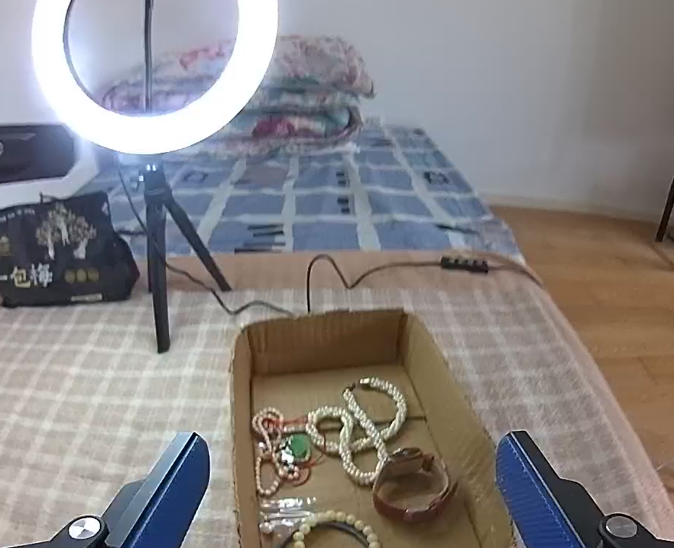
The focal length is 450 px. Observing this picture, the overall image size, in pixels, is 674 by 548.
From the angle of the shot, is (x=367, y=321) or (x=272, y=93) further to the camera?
(x=272, y=93)

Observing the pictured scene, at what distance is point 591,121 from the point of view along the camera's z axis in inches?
60.85

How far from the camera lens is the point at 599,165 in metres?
1.644

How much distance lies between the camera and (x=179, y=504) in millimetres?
89

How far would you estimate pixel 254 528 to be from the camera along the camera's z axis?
0.876 ft

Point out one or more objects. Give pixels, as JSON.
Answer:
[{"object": "ring light", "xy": [156, 29]}]

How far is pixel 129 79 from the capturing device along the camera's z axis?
1.013 metres

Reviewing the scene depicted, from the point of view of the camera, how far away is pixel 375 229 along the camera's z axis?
0.770m

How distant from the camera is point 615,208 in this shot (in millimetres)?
1739

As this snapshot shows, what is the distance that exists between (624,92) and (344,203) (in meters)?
1.447

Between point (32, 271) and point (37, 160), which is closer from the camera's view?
point (37, 160)

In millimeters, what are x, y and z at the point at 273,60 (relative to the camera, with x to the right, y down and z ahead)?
(-162, -545, 1036)

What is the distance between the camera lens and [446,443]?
0.340 meters

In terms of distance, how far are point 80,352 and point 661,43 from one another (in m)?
2.153

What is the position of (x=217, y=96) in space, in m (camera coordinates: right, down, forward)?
(-0.113, -0.169, 0.389)

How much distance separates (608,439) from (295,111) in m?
1.050

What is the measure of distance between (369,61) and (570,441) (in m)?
1.460

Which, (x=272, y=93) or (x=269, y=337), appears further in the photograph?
(x=272, y=93)
